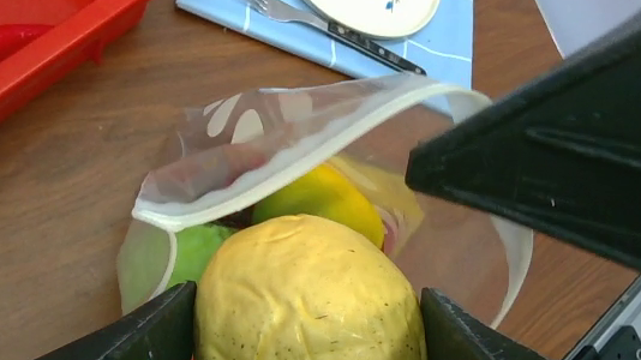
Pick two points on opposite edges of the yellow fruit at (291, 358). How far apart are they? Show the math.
Real size ≈ 6.3 cm
Edge pixels: (196, 358), (426, 358)
Size in pixels = 426 − 196 = 230 px
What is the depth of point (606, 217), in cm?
11.9
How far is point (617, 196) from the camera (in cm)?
11.6
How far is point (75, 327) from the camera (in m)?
0.296
